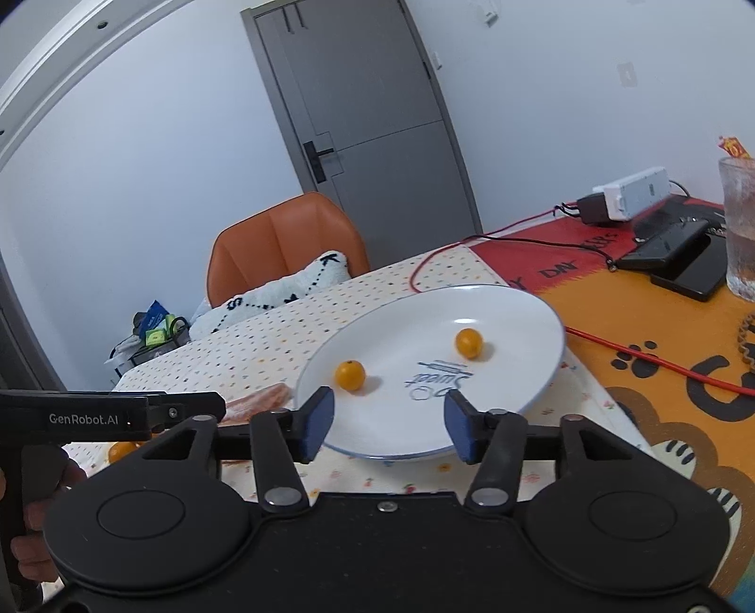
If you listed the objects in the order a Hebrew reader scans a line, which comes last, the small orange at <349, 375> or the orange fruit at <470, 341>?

the small orange

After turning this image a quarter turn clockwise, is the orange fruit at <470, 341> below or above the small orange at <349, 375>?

below

